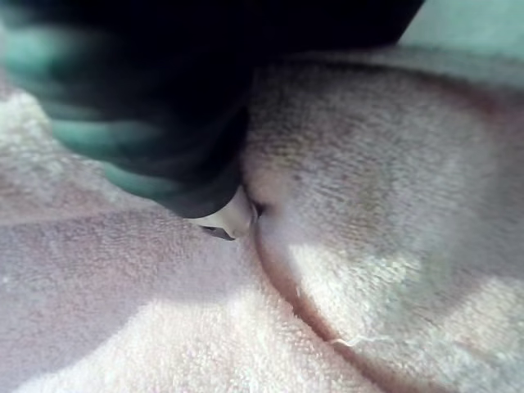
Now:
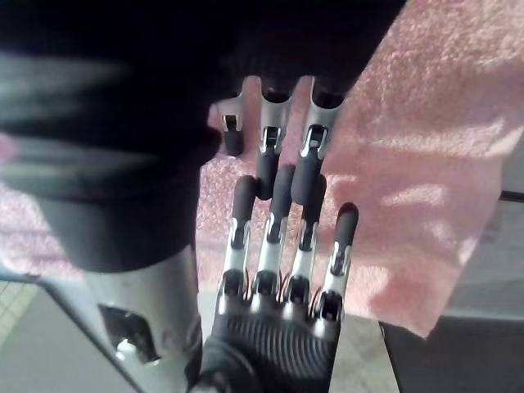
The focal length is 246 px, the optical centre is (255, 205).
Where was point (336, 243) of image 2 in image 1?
moved
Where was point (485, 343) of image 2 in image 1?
out of view
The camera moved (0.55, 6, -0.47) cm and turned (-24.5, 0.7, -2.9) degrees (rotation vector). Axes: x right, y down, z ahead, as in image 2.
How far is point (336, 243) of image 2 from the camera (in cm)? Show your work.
In image 1: it moved, so can't triangulate
Estimated depth: about 15.2 cm
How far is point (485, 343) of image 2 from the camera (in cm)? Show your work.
In image 1: out of view, so can't triangulate
Estimated depth: about 34.4 cm
